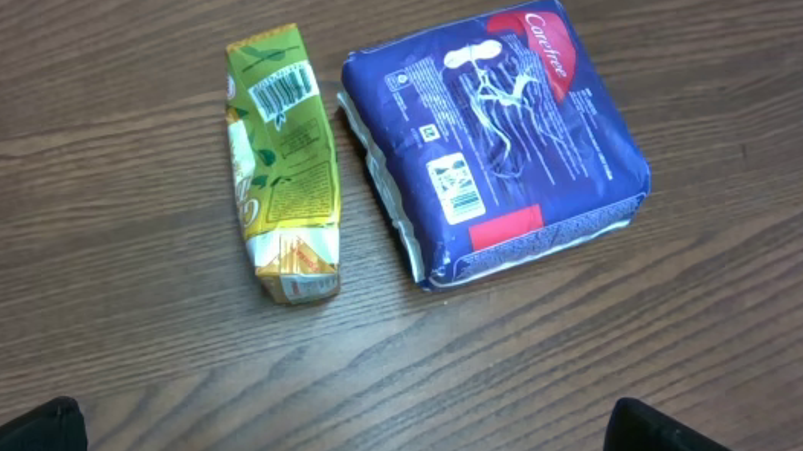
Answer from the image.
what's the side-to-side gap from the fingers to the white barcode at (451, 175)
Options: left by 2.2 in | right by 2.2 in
right by 2.2 in

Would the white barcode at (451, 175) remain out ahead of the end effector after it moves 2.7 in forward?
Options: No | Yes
Yes

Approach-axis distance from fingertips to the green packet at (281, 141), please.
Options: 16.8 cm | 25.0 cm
16.8 cm

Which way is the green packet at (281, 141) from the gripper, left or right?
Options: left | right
left

